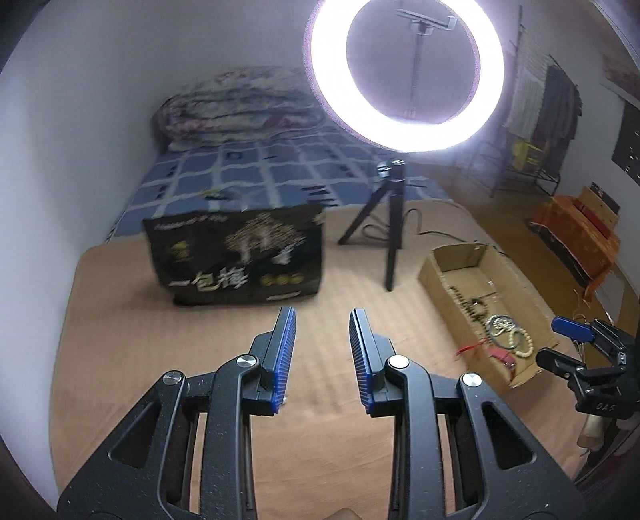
The range from the camera to the spot at pixel <339, 445> is 0.212 meters.
The spot at pixel <217, 402> lies at a distance from the spot at pixel <372, 342> of about 0.061 meters.
The range from the camera to the spot at pixel <476, 130> is 0.268 meters.
The camera sees the spot at pixel <372, 342> at a depth of 0.091 meters.
Looking through the camera, the spot at pixel <483, 300> is about 0.374 meters away.
The straight-line distance between the spot at pixel <339, 445> and the spot at pixel <483, 300> is 0.345 meters.
The vector from the spot at pixel <150, 127> to the spot at pixel <333, 376> has a length of 1.049 meters.
Between the spot at pixel <217, 402> and the spot at pixel <150, 127>, the greater distance from the camera belongs to the spot at pixel <150, 127>.
